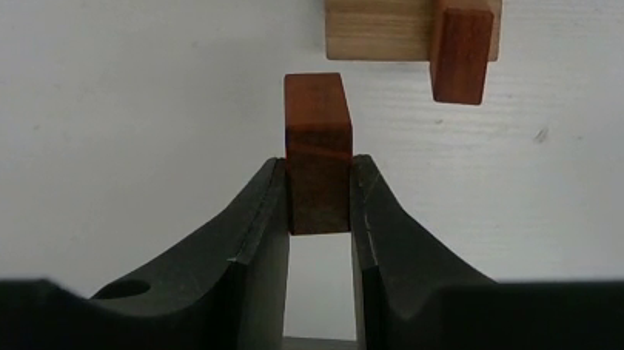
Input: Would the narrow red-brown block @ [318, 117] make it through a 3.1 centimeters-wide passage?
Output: Yep.
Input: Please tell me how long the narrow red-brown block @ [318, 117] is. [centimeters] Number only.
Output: 3.8
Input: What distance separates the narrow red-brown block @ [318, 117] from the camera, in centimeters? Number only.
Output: 13.4
